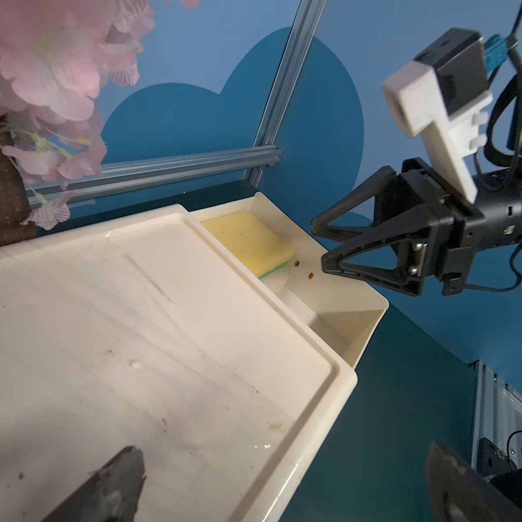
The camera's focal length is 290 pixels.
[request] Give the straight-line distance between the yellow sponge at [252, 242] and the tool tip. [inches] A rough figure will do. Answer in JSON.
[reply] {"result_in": 9}
